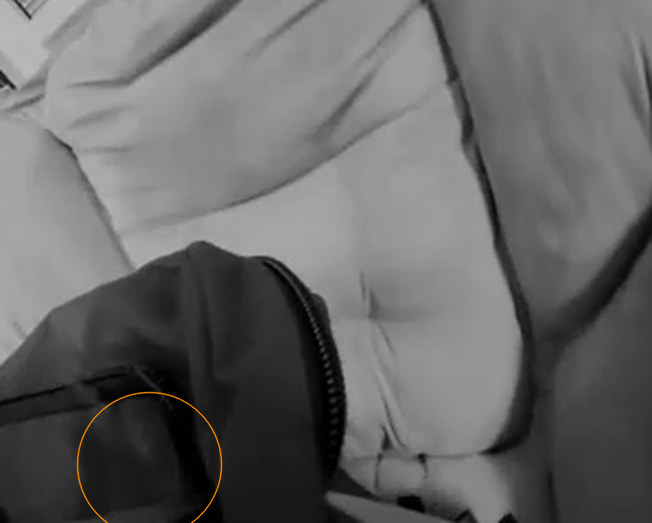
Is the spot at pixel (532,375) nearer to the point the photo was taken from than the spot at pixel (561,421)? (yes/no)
No
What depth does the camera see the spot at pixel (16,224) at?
Roughly 0.254 m
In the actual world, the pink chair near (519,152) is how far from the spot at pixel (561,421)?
Roughly 0.186 m
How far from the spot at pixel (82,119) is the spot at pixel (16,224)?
Roughly 0.127 m
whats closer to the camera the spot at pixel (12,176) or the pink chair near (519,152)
The pink chair near (519,152)
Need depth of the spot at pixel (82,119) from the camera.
Roughly 0.259 m
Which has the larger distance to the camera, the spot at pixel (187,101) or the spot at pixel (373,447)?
The spot at pixel (373,447)
